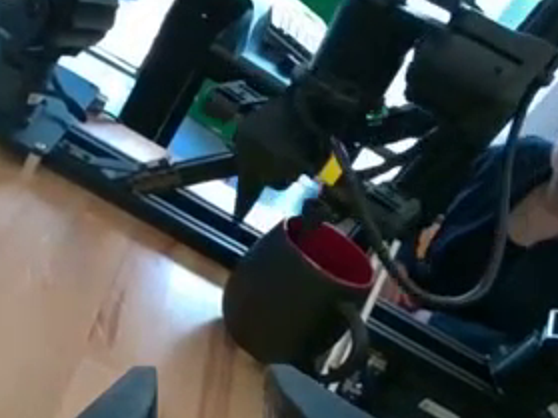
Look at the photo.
Q: Given the point at column 435, row 275 and the point at column 173, row 79, return the one farther from the camera.
A: The point at column 435, row 275.
Q: What's the z-distance of the point at column 471, row 229 from the camera?
A: Roughly 1.386 meters.
Q: Using depth, how far is the point at column 471, row 229 from the point at column 459, row 213?
A: Roughly 0.068 meters.
